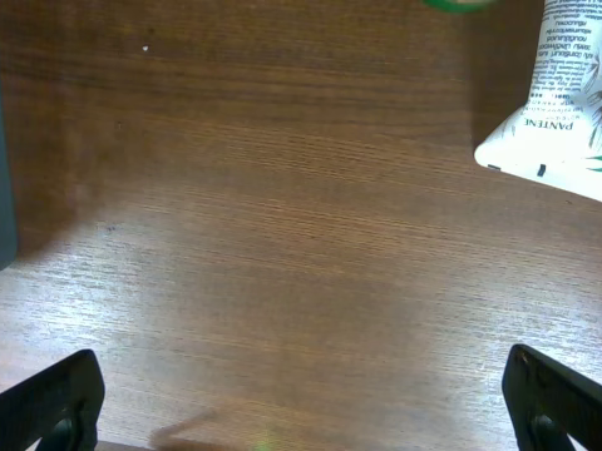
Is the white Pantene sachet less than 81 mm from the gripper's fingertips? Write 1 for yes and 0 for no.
0

